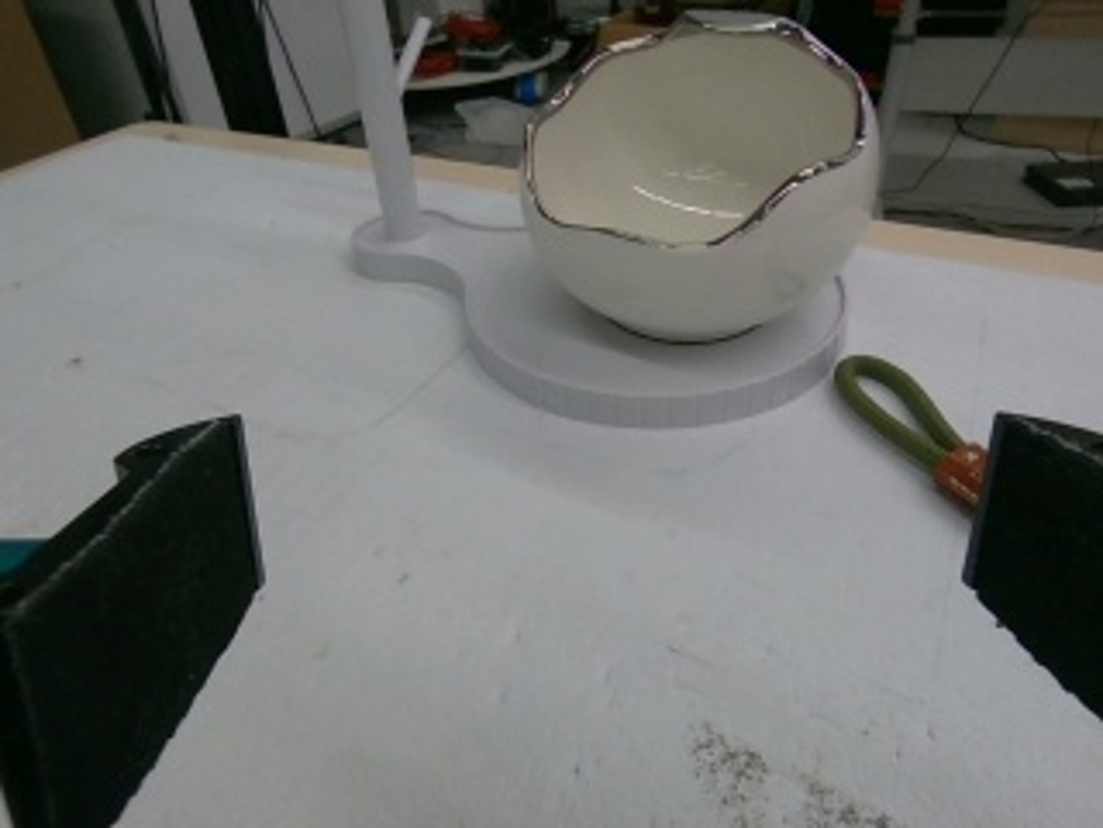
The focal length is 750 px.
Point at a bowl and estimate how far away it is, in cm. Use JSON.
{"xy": [697, 184], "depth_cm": 33.2}
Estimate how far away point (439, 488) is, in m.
0.265
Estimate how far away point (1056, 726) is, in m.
0.182
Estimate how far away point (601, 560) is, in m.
0.233
